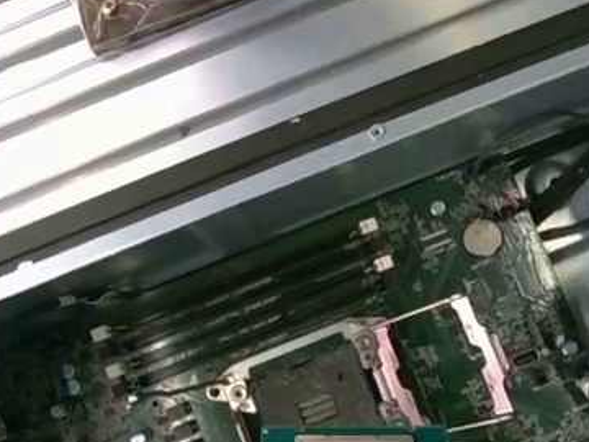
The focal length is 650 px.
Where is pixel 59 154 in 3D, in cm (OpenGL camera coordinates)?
(-13.7, 3.8, -38.8)

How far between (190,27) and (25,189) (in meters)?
0.135

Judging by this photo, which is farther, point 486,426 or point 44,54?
point 44,54

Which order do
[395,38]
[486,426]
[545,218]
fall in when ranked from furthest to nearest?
1. [395,38]
2. [545,218]
3. [486,426]

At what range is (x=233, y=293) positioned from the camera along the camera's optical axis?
34.3 cm

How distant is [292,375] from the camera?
1.092 feet

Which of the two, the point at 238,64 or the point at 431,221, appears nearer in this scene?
the point at 431,221

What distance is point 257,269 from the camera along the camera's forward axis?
0.344 metres

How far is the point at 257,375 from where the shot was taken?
33.5 centimetres

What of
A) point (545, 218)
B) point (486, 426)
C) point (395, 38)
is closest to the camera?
point (486, 426)

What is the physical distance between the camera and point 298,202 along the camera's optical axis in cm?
29.0

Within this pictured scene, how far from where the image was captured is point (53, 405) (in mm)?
341

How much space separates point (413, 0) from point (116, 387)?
27.1cm

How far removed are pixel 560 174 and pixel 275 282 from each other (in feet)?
0.557

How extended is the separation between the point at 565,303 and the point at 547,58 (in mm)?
175

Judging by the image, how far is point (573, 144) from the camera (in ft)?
1.186

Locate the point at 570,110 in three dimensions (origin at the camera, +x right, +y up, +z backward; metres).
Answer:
(0.137, 0.055, -0.322)

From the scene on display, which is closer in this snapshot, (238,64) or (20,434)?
(20,434)

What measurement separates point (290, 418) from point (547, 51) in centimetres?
21.6

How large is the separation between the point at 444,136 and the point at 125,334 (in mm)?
191

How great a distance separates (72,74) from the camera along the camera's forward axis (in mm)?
395

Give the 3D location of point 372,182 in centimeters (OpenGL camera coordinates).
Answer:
(3.7, 1.8, -31.4)

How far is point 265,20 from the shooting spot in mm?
392
